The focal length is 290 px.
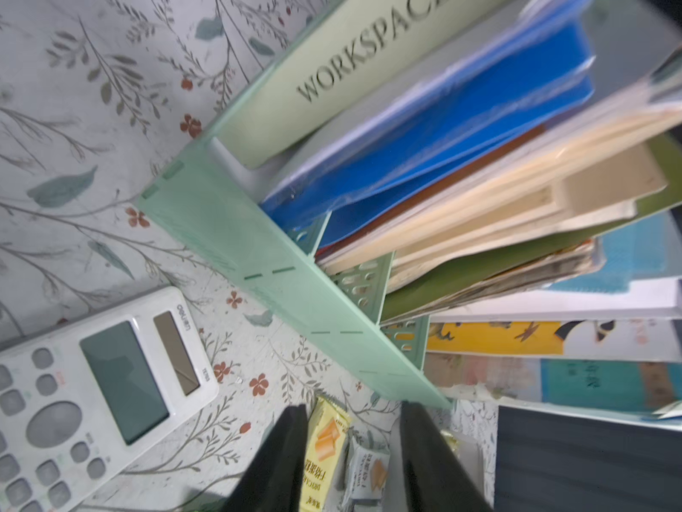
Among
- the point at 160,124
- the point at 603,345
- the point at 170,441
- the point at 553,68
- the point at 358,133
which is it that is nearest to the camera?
the point at 553,68

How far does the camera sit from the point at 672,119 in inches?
4.33

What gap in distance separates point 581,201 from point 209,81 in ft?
0.922

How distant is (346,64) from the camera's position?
0.160m

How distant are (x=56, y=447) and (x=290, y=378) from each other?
0.501 feet

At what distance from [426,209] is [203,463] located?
0.217 m

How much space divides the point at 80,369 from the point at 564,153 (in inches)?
10.15

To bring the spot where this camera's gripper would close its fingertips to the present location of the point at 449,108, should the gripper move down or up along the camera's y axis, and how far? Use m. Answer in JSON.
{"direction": "up", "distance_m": 0.108}

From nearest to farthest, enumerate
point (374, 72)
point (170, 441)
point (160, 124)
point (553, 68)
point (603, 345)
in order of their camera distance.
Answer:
point (553, 68)
point (374, 72)
point (170, 441)
point (160, 124)
point (603, 345)

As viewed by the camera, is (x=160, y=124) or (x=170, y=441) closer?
(x=170, y=441)

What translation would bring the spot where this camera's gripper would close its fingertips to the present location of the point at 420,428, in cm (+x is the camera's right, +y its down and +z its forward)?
(1.9, -0.5, -1.6)

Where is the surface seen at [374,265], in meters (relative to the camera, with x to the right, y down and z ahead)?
(0.031, 0.008, 0.263)

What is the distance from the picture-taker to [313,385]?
0.916 ft

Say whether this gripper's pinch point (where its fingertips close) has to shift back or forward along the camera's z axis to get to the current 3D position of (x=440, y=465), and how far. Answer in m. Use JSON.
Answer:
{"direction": "back", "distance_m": 0.029}

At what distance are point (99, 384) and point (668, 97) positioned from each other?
0.278m

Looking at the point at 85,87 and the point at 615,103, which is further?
the point at 85,87

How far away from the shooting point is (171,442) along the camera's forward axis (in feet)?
0.610

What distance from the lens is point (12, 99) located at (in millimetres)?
154

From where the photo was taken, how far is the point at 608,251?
6.88 inches

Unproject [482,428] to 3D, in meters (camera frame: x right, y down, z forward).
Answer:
(0.309, 0.351, 0.616)

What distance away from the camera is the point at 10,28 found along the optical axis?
15.8 cm

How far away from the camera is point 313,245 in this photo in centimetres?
18.2

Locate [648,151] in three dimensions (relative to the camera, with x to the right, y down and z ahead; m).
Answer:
(0.170, -0.054, 0.152)

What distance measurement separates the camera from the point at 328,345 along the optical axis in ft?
0.907

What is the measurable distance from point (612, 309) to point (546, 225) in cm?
14.1

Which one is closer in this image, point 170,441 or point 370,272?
point 170,441

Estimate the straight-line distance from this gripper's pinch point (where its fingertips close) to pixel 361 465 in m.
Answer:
0.246
